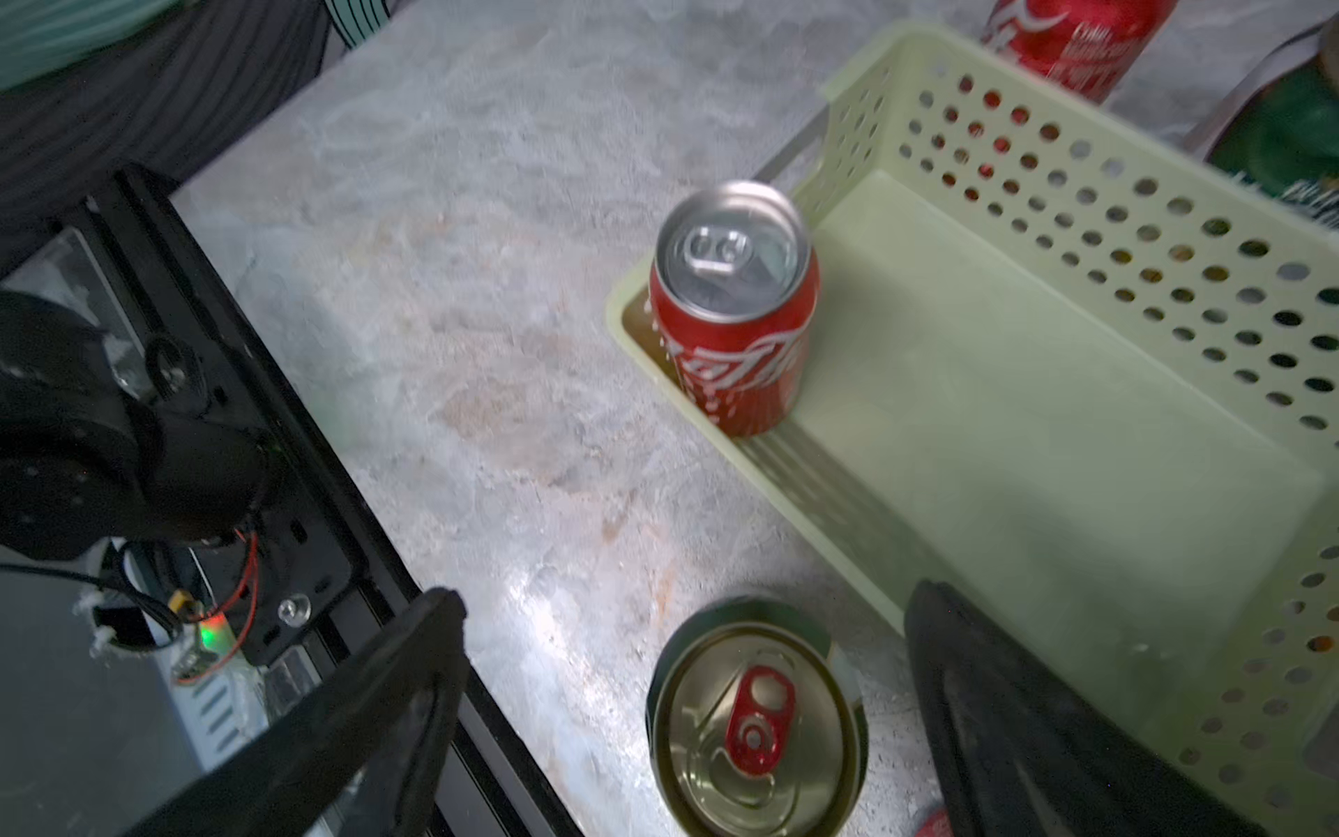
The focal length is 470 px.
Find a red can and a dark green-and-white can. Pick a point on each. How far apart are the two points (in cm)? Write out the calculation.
Red can: at (736, 266), depth ≈ 17.7 cm
Dark green-and-white can: at (755, 713), depth ≈ 15.7 cm
Difference in the image plane ≈ 14.5 cm
Depth difference = 17.7 − 15.7 = 2.0 cm
Straight-line distance = √(difference in the image plane² + depth difference²) = √(14.5² + 2.0²) = 14.6 cm
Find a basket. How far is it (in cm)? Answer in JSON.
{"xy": [1057, 434], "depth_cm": 24.9}
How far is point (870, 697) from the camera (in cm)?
21.8
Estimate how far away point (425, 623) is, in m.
0.08
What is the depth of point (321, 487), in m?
0.29
